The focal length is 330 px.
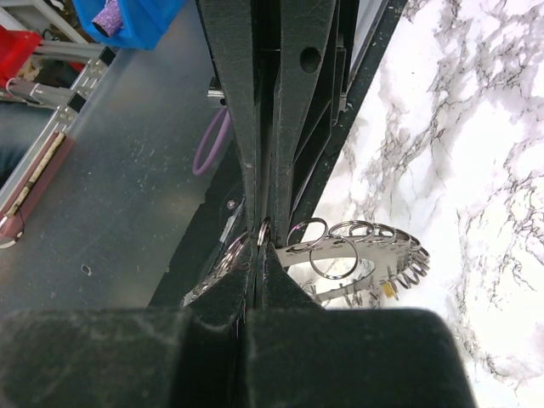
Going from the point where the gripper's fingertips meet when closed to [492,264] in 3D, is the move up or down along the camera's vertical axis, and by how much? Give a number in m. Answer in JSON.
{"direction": "down", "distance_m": 0.035}

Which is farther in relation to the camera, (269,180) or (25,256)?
(25,256)

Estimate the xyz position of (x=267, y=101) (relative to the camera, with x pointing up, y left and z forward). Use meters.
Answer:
(0.047, 0.003, 0.149)

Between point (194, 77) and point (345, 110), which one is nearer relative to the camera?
point (345, 110)

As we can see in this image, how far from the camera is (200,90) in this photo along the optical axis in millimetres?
545

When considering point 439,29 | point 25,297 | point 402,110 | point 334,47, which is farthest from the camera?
point 25,297

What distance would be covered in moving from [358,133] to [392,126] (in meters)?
0.040

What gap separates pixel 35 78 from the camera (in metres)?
0.753

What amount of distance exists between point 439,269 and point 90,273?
45.4cm

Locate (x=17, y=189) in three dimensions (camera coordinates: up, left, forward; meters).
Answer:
(0.029, 0.441, 0.566)

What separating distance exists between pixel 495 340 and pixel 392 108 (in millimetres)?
269

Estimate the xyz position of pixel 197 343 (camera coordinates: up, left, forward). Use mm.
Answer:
(-18, 10, 43)

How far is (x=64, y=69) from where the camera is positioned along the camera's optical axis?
2.394 ft

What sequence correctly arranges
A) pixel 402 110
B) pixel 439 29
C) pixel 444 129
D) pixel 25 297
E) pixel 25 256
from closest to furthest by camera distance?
pixel 444 129 < pixel 402 110 < pixel 439 29 < pixel 25 297 < pixel 25 256

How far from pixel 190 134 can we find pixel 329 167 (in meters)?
0.231

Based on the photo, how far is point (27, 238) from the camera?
55.8 cm

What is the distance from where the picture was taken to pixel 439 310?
306mm

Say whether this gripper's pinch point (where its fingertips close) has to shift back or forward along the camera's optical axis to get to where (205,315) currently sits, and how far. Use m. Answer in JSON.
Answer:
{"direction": "back", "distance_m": 0.076}

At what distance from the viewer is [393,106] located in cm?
40.6

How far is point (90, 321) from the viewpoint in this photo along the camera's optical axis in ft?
0.110

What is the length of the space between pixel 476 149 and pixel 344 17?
0.272m

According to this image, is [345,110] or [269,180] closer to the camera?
[269,180]

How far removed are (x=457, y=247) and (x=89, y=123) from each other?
63.7 centimetres

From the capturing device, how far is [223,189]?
1.473ft

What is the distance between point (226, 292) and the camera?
9.1 centimetres

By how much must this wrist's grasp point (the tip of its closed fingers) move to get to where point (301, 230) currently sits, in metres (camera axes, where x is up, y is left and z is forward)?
(-0.009, -0.037, 0.235)

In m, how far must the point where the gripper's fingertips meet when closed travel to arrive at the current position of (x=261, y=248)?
0.012
